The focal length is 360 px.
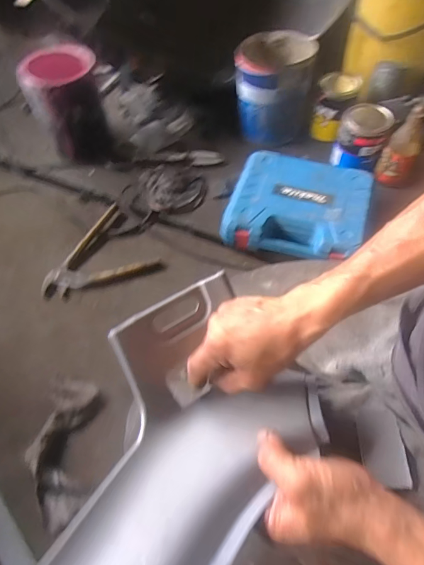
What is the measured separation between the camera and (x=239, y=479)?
289mm

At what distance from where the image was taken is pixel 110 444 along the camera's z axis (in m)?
0.590

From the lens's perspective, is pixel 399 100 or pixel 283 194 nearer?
pixel 283 194

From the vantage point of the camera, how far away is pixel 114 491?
0.895 feet

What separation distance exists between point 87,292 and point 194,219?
0.286 metres

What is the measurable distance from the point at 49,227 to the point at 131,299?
11.59 inches

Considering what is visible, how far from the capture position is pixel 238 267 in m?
0.745

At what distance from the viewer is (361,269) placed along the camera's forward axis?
0.970 feet

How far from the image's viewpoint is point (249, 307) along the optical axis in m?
0.333

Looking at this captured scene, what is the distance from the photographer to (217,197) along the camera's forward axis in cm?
84.7

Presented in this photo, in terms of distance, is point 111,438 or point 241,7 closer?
point 111,438

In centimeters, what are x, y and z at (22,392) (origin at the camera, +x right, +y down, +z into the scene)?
(-33.2, 19.3, 62.6)

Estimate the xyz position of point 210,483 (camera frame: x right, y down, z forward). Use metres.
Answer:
(-0.001, 0.160, 0.284)

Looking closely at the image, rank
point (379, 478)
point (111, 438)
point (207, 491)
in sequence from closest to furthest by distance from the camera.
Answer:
point (207, 491) → point (379, 478) → point (111, 438)

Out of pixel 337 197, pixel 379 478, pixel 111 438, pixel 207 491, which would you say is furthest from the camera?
pixel 337 197

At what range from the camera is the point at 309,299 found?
0.312m

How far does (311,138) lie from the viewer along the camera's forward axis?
36.26 inches

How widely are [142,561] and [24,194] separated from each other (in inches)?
33.69

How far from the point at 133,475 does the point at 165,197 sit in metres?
0.640

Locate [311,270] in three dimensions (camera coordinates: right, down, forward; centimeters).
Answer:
(14.7, -1.7, 52.7)

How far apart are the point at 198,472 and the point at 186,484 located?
13 millimetres

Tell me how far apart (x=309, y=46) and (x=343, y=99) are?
5.54 inches
